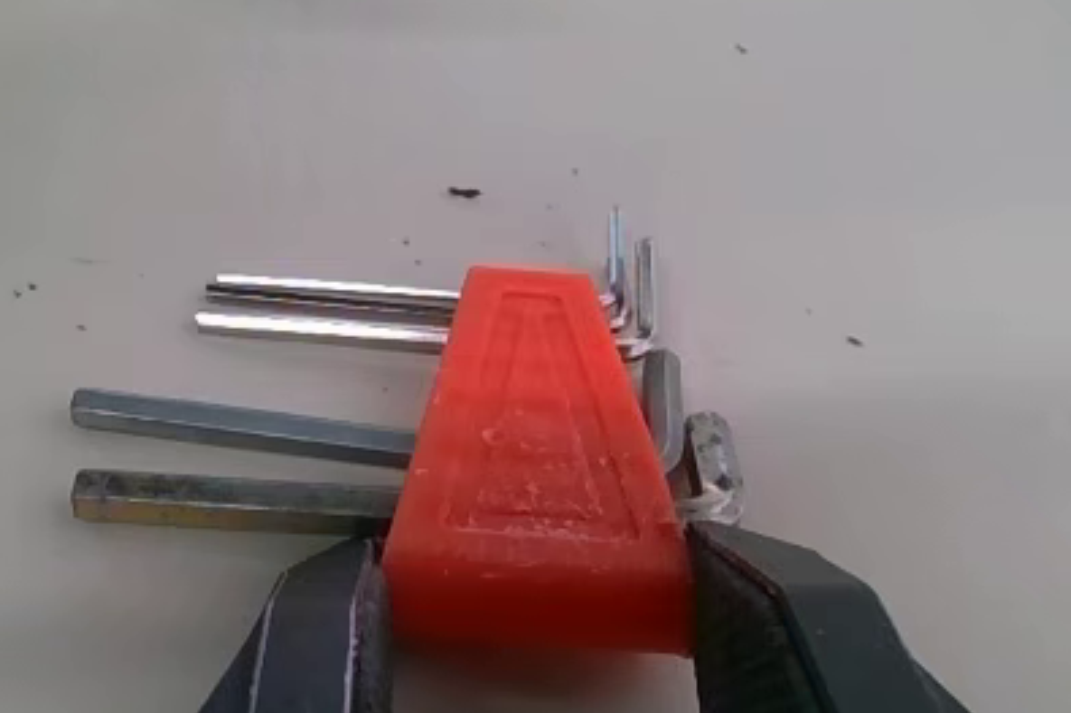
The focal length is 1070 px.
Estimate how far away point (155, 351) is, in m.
0.121
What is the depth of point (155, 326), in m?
0.122
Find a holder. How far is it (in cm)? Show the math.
Position in the image: (540, 464)
Edge pixels: (413, 459), (660, 459)
Size in pixels = 660 − 413 = 247 px
Actual size ≈ 2.3 cm
Distance = focal length × actual size ÷ size in pixels = 1070 × 2.3 ÷ 247 = 10.0 cm
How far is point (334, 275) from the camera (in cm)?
13.0
